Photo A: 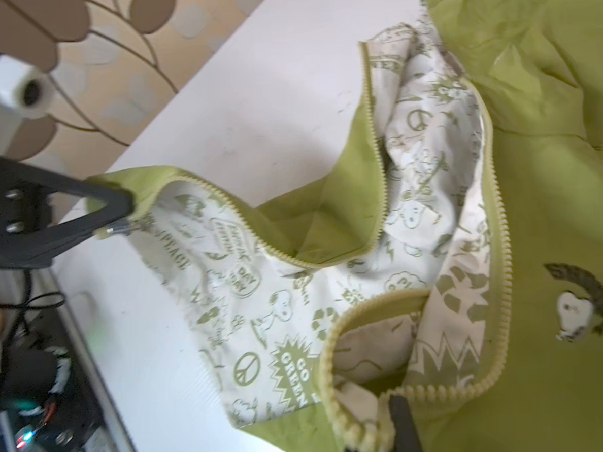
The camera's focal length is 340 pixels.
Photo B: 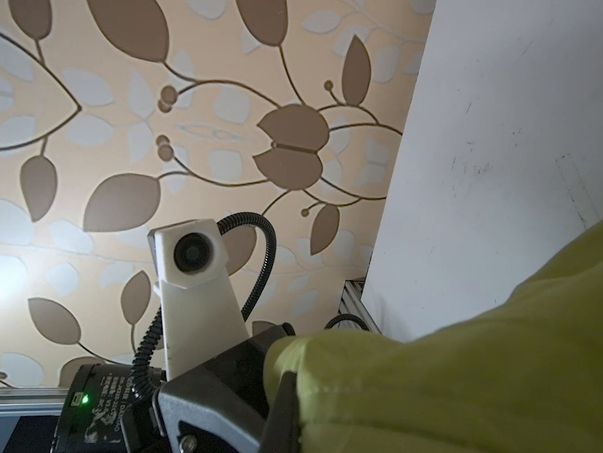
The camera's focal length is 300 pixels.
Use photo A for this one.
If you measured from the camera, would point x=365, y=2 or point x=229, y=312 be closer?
Point x=229, y=312
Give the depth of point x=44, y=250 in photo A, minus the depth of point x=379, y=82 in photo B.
-27.5 cm
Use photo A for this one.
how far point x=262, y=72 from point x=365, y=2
19.3 cm
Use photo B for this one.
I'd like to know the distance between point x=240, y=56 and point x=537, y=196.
46.1 cm
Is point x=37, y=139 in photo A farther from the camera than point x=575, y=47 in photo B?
Yes
